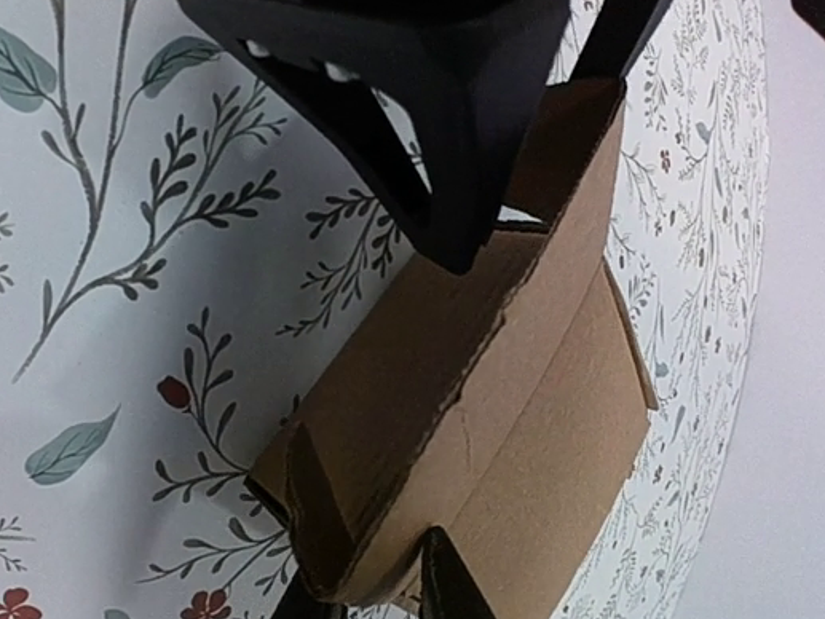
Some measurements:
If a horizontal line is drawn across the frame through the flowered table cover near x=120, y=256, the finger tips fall below it.
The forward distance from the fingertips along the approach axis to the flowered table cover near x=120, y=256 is 5.6 cm.
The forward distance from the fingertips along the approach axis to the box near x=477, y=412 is 0.9 cm.
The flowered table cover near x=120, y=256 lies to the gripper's left.
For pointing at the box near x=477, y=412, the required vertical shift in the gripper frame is up.
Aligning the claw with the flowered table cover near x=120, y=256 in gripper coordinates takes 6.5 cm to the left and 3.6 cm up.
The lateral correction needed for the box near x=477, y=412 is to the right.
